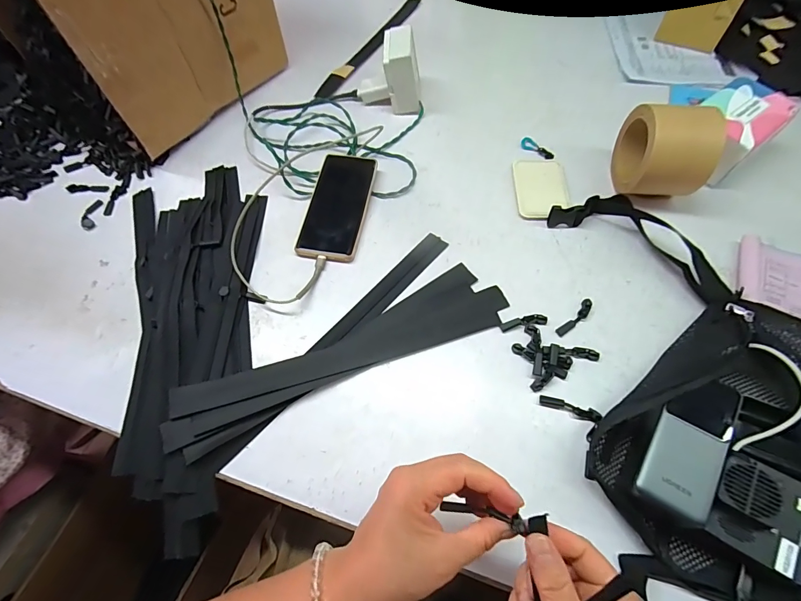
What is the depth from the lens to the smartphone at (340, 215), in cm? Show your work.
Edge pixels: (354, 156), (327, 259)
Physical size parallel to the image plane ≈ 14.3 cm
Apparent size = √((354 - 327)² + (259 - 156)²) = 106 px
Focal length ≈ 380 px
Depth = focal length × physical size / apparent size = 380 × 14.3 / 106 = 51.3 cm
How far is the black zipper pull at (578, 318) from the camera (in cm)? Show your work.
Edge pixels: (591, 301), (558, 336)
Physical size parallel to the image plane ≈ 5.5 cm
Apparent size = √((591 - 558)² + (336 - 301)²) = 48 px
Depth = focal length × physical size / apparent size = 380 × 5.5 / 48 = 43.5 cm
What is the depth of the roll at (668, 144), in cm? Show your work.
Edge pixels: (612, 150), (724, 150)
Physical size parallel to the image plane ≈ 14.2 cm
Apparent size = 724 - 612 = 112 px
Depth = focal length × physical size / apparent size = 380 × 14.2 / 112 = 48.2 cm
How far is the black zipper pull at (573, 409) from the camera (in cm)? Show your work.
Edge pixels: (538, 399), (601, 418)
Physical size parallel to the image plane ≈ 6.7 cm
Apparent size = √((601 - 538)² + (418 - 399)²) = 66 px
Depth = focal length × physical size / apparent size = 380 × 6.7 / 66 = 38.6 cm
